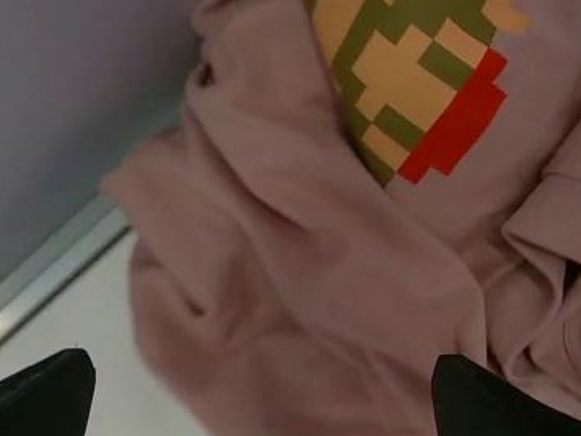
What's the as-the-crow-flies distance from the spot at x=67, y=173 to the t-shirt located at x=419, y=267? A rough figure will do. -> 6 inches
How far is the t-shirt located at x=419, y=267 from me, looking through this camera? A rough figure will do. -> 8 inches
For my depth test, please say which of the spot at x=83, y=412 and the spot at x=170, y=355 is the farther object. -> the spot at x=170, y=355
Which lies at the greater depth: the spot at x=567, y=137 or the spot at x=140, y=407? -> the spot at x=140, y=407
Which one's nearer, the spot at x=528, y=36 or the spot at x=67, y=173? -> the spot at x=528, y=36
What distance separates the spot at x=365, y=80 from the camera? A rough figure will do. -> 7 inches
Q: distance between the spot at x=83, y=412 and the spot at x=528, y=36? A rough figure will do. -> 6 inches
